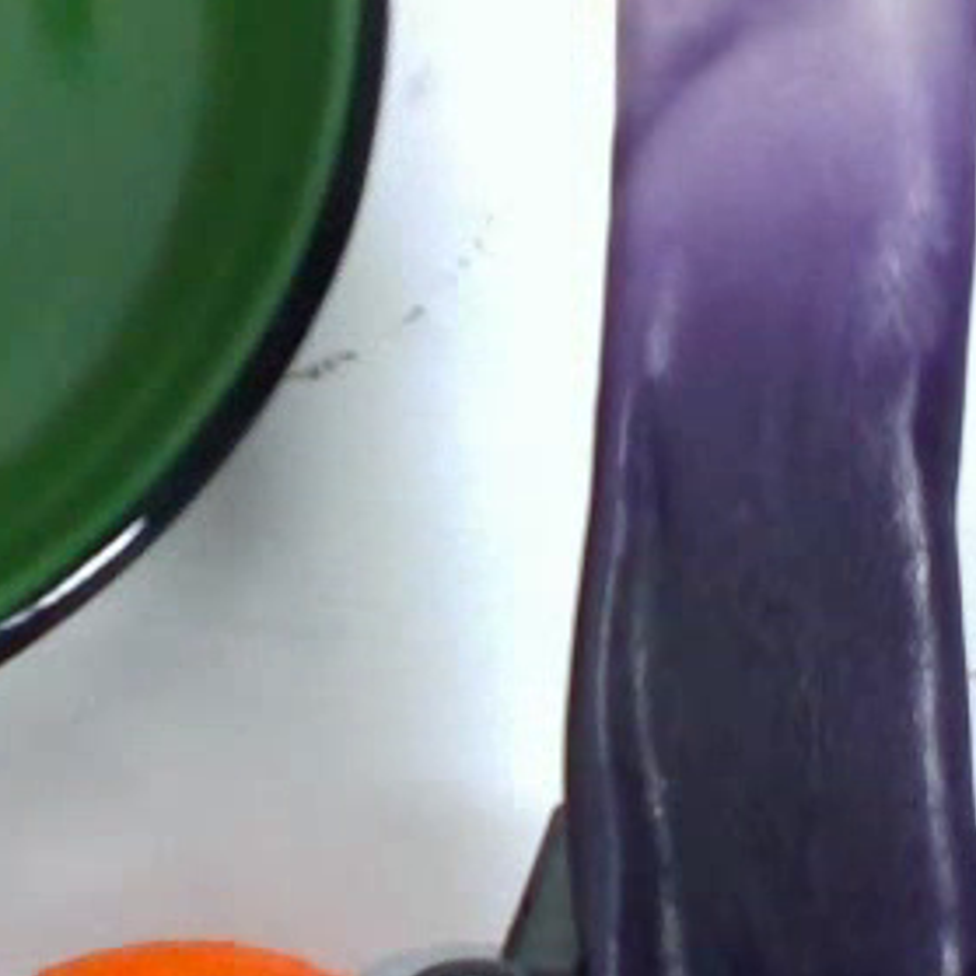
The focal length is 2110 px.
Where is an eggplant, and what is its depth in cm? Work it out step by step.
Location: (788, 708)
Endpoints: (590, 536), (954, 528)
Apparent size = √((954 − 590)² + (536 − 528)²) = 364 px
Physical size ≈ 2.8 cm
Depth = focal length × physical size ÷ apparent size = 2110 × 2.8 ÷ 364 = 16.2 cm
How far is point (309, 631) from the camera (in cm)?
30.8
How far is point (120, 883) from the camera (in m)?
0.297
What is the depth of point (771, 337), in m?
0.164
